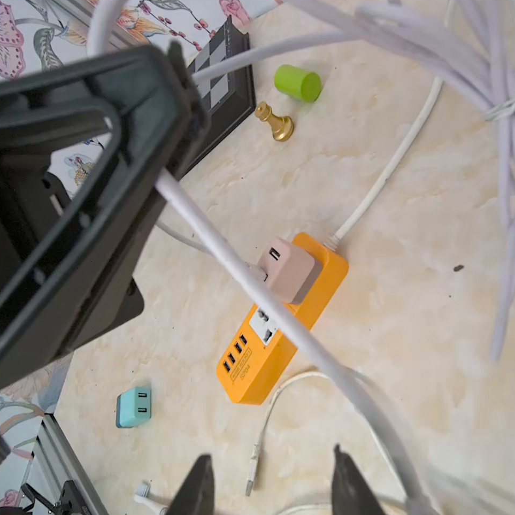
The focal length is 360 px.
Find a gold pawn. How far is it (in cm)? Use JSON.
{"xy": [281, 125], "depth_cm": 41.8}
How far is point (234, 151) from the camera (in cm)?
50.1
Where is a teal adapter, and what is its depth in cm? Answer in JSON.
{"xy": [135, 400], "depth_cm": 46.9}
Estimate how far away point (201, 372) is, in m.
0.426
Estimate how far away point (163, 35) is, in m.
0.710
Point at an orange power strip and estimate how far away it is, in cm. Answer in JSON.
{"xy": [260, 353], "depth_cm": 32.5}
